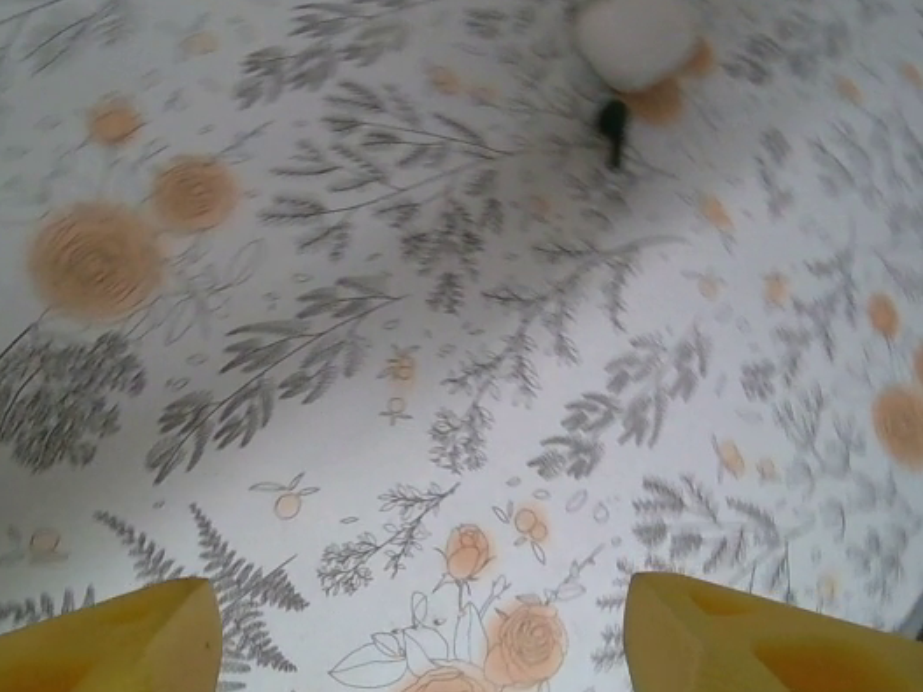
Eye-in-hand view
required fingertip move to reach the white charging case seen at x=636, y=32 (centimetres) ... 10.0 to the right; 7.0 up; 27.4 forward
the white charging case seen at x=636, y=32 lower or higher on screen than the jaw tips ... higher
